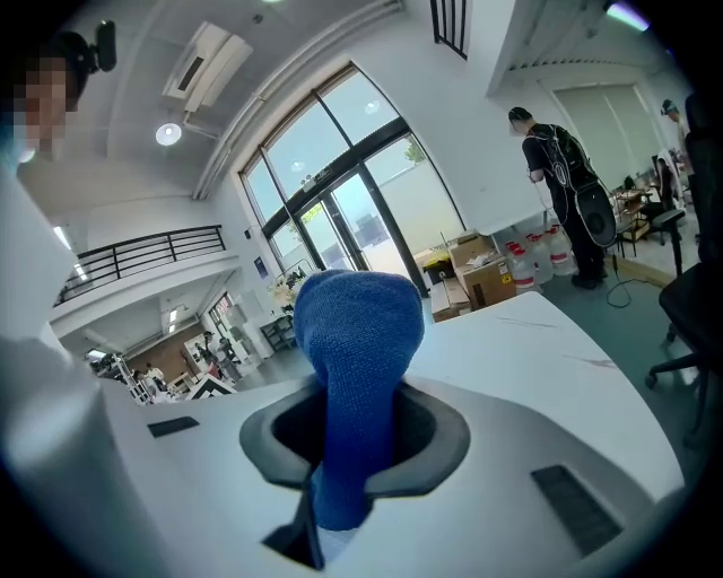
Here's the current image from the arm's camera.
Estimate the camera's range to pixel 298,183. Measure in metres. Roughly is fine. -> 2.9
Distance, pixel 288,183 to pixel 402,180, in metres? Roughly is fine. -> 2.2
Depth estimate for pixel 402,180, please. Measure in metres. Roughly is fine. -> 2.3
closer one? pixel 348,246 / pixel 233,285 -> pixel 348,246
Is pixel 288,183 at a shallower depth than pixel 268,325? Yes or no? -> Yes.
